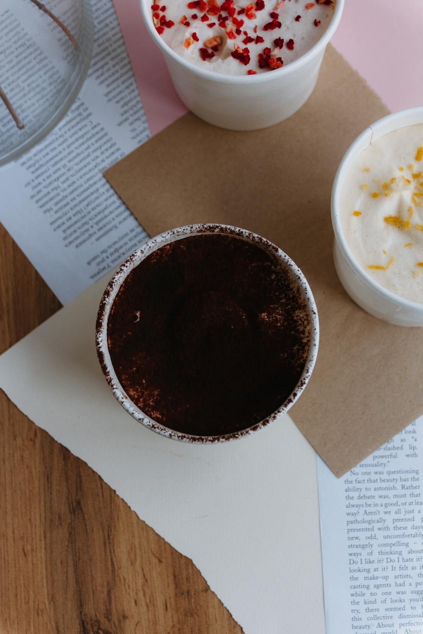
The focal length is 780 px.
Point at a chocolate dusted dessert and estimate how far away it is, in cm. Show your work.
Pixel: (208, 335)
Edges: (130, 398), (288, 271)
Size in the image = sqrt((288 - 130)**2 + (398 - 271)**2) = 203 px
Actual size ~ 8.3 cm
Depth = focal length * actual size / size in the image = 780 * 8.3 / 203 = 31.9 cm
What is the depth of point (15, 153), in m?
0.37
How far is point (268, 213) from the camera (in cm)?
36.9
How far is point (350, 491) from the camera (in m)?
0.37
